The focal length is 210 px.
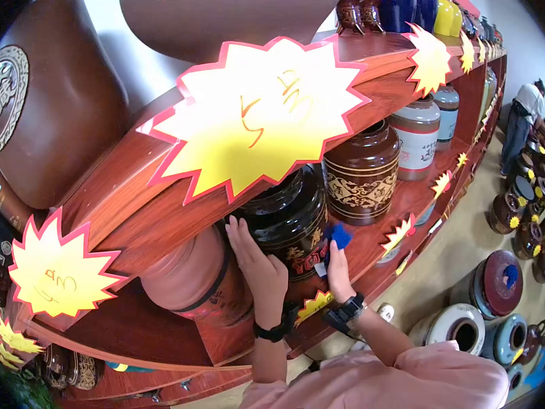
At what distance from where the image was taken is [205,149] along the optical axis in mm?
104

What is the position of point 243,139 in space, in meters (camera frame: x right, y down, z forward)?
(-0.016, -0.036, 0.114)

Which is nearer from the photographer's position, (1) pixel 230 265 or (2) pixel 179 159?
(2) pixel 179 159

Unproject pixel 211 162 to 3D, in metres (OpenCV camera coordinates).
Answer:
(-0.034, -0.024, 0.112)

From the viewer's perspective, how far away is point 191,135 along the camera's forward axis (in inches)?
3.78

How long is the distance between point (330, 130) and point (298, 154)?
3.0cm

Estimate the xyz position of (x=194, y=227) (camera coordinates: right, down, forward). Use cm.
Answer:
(-5.6, 1.6, 14.2)

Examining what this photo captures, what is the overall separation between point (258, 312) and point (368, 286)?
0.79 meters

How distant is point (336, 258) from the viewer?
40.8 centimetres

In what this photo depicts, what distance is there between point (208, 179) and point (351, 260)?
1.450 ft

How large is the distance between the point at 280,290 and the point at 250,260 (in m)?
0.07

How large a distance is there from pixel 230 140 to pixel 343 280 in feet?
1.20

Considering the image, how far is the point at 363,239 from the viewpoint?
1.616 ft

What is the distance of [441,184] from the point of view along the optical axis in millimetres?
507

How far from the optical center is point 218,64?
9.0 cm

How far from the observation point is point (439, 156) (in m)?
0.65

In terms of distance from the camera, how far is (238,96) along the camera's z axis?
0.321ft

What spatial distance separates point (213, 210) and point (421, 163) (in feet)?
1.97

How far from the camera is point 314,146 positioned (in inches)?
5.81
